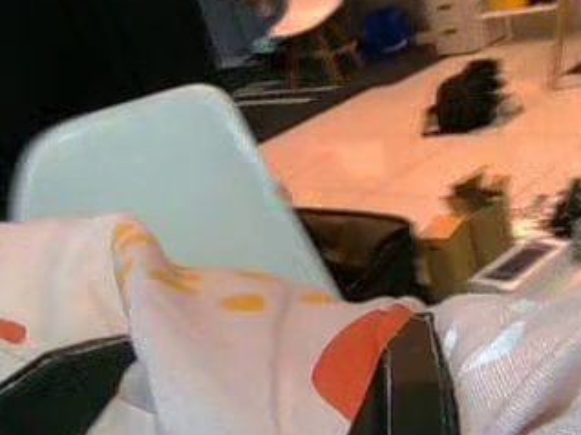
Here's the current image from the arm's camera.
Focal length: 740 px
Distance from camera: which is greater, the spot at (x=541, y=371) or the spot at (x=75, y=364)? Of the spot at (x=541, y=371) and the spot at (x=75, y=364), the one sitting further away is the spot at (x=75, y=364).
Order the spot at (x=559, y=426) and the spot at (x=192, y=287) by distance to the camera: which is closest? Checking the spot at (x=559, y=426) against the spot at (x=192, y=287), the one with less depth is the spot at (x=559, y=426).
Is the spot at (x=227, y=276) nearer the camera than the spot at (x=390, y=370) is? no
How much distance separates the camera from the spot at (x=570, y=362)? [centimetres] The distance between the lens and the spot at (x=570, y=362) is 7.2 cm.
